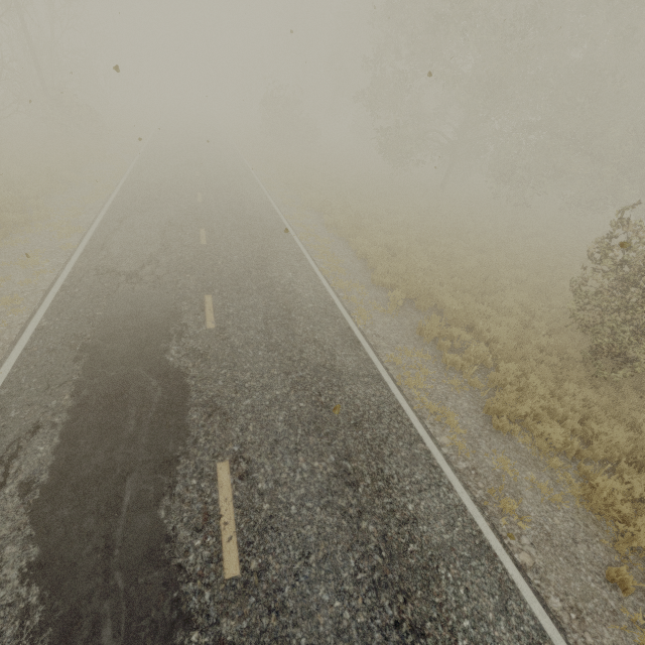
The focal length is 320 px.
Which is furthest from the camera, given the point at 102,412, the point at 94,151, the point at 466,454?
the point at 94,151

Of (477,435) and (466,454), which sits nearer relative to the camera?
(466,454)

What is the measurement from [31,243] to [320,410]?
10937mm

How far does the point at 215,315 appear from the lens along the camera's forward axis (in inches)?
315

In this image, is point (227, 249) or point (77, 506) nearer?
point (77, 506)

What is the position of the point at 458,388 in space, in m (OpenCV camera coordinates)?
(3.09, 1.51, 7.36)

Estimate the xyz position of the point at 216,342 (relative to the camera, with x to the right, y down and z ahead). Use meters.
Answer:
(-2.37, 0.44, 7.20)

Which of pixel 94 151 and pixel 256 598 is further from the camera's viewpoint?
pixel 94 151

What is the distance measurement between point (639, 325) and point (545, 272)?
252 inches

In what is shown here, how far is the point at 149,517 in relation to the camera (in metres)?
4.22

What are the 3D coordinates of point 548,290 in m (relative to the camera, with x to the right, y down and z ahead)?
(8.58, -1.20, 12.23)

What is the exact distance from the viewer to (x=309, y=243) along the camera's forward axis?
44.3 feet

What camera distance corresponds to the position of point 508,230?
1914 centimetres

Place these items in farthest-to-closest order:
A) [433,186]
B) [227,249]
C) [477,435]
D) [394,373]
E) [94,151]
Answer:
1. [433,186]
2. [94,151]
3. [227,249]
4. [394,373]
5. [477,435]

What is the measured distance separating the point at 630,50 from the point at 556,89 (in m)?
3.95

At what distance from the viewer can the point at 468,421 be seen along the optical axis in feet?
22.1

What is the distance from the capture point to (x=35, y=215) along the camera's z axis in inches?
461

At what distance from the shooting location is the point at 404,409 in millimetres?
6531

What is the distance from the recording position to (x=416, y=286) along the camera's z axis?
10.6m

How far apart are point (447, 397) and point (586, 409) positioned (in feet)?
10.0

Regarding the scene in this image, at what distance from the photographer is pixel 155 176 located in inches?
695

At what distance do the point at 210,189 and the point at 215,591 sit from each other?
17224 mm
